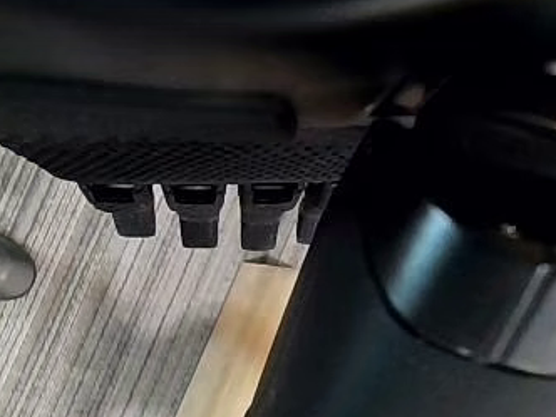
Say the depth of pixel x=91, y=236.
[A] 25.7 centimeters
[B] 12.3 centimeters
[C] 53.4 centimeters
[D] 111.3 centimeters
[C] 53.4 centimeters
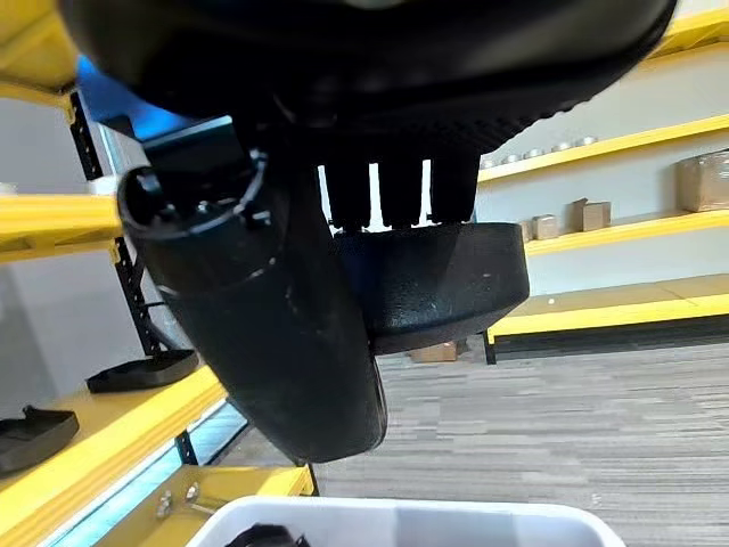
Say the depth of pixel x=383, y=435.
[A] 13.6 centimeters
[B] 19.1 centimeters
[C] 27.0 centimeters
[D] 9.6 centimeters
[D] 9.6 centimeters
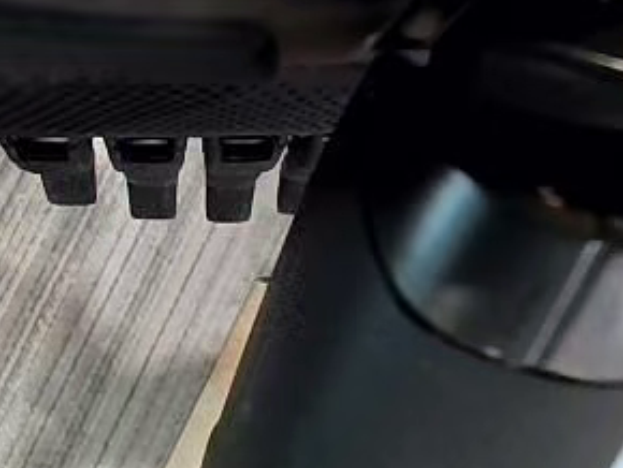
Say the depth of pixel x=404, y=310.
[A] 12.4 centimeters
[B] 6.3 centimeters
[B] 6.3 centimeters
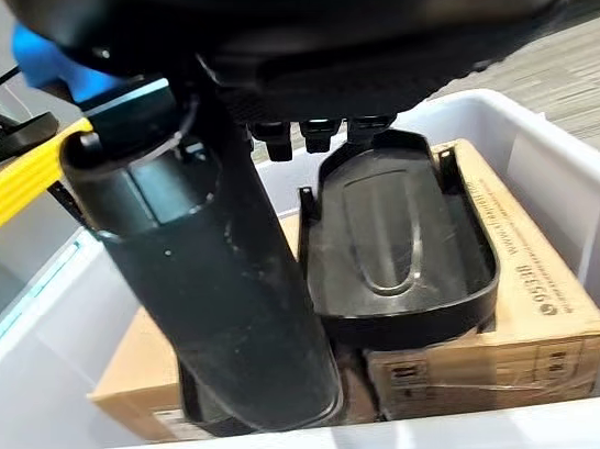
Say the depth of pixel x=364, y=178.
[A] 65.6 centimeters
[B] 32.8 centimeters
[B] 32.8 centimeters
